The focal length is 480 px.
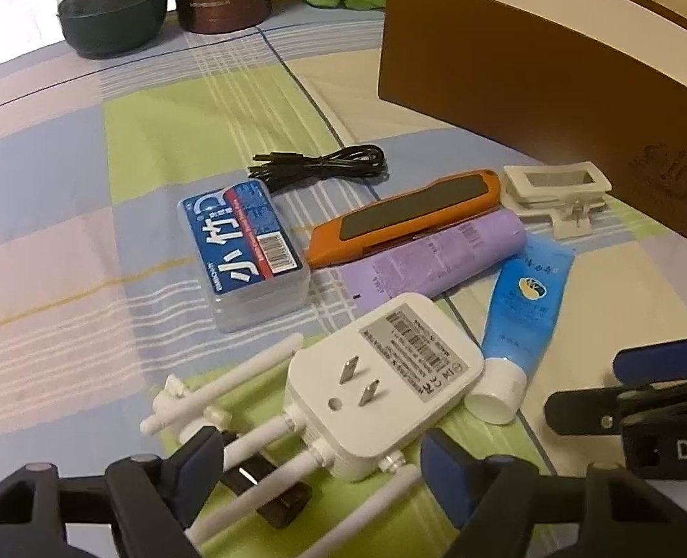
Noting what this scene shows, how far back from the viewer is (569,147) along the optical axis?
33.6 cm

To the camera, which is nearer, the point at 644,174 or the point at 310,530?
the point at 310,530

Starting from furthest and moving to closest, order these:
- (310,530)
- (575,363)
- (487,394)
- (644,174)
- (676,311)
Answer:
1. (644,174)
2. (676,311)
3. (575,363)
4. (487,394)
5. (310,530)

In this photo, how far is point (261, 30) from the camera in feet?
1.54

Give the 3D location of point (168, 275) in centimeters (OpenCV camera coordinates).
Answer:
(-10.3, -0.3, 27.3)

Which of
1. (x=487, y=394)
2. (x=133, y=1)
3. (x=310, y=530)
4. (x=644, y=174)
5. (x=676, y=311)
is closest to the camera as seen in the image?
(x=310, y=530)

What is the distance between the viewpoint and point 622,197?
0.34 metres

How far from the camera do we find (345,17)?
495 millimetres

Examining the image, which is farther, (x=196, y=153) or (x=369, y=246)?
(x=196, y=153)

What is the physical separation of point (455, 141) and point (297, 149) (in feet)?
0.41

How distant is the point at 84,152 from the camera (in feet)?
1.10

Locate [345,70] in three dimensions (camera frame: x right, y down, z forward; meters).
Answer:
(0.003, -0.195, 0.421)

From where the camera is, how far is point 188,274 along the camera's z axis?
0.27 m

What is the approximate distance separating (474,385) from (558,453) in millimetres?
65

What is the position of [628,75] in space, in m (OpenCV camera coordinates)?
(0.195, -0.142, 0.266)

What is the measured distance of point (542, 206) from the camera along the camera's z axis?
1.016 feet

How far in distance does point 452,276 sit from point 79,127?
328mm

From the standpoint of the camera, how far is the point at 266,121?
0.37 metres

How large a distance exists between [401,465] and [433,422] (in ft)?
0.10

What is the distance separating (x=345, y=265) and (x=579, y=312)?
0.492 ft

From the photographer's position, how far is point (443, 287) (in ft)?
0.89

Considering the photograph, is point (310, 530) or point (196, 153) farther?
point (196, 153)

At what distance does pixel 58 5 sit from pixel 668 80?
55.2cm
